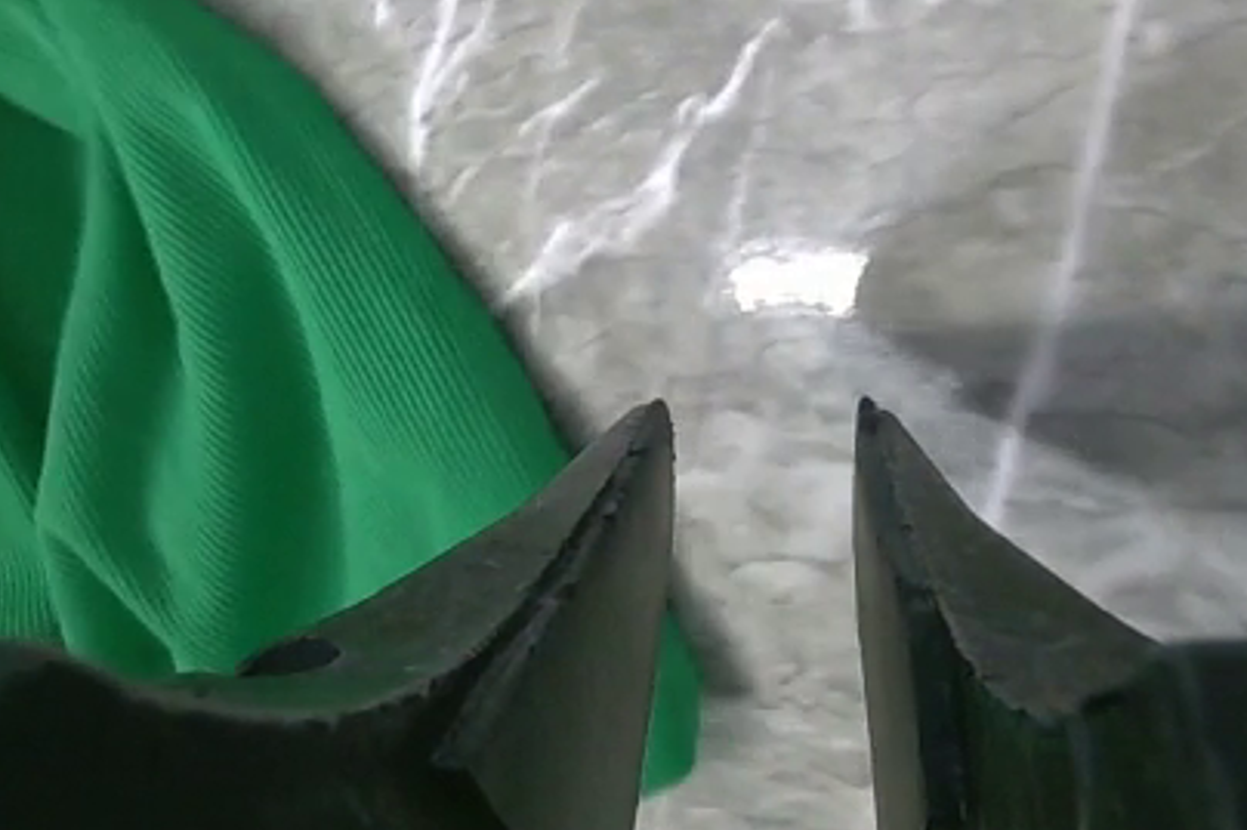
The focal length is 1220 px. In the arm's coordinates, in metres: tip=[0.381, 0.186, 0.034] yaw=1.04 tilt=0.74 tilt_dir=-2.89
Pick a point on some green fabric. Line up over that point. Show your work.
Green fabric: pixel (149, 384)
Spot straight below the gripper: (848, 371)
Gap right in the image ≈ -0.121 m
Gap up in the image ≈ -0.020 m
Image right, in the arm's axes = (cos(yaw), sin(yaw)) = (cos(1.04), sin(1.04)) = (0.506, 0.862)
Image up, in the arm's axes = (-sin(yaw), cos(yaw)) = (-0.862, 0.506)
Move = gap right * image right + gap up * image up = -0.121 * (0.506, 0.862) + (-0.020) * (-0.862, 0.506) = (-0.044, -0.114) m
Target = tip + move = (0.381, 0.186) + (-0.044, -0.114) = (0.337, 0.072) m
Distance to move = sqrt((-0.044)^2 + (-0.114)^2) = 0.122 m
Lined up already (within 0.02 m)? 0.122 >= 0.02, so no
